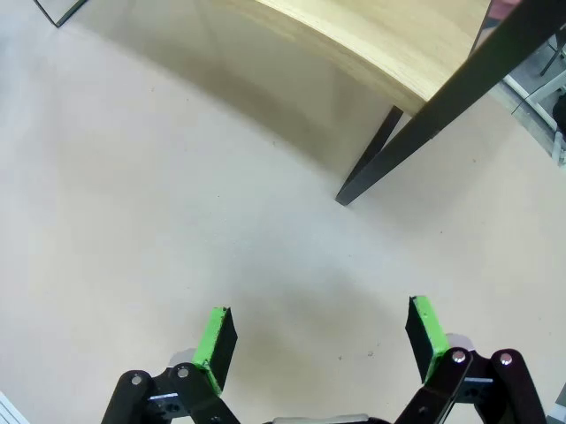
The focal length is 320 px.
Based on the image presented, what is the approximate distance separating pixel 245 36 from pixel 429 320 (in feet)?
0.894

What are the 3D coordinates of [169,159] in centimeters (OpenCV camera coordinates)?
(-8.7, -5.0, 24.7)

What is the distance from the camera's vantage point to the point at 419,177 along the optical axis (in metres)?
0.237

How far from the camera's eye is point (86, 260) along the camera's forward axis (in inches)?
9.30

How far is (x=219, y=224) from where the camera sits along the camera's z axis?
0.779 feet

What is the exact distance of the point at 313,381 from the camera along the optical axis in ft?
0.712

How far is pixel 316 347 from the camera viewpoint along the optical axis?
22.1cm

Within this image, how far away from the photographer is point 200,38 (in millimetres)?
265

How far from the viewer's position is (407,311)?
21.6 cm

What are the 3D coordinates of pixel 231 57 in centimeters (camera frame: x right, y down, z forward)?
(-4.1, -14.5, 25.9)

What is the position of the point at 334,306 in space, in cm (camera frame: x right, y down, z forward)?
(4.1, 6.2, 22.5)

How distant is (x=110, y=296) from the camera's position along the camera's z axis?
23.1 cm

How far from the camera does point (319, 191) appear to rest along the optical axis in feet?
0.782

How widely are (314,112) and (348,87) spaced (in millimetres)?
39

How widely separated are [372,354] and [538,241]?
186 mm

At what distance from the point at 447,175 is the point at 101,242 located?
0.289 metres

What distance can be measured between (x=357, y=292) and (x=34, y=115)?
0.361 meters

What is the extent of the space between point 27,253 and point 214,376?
0.846 ft
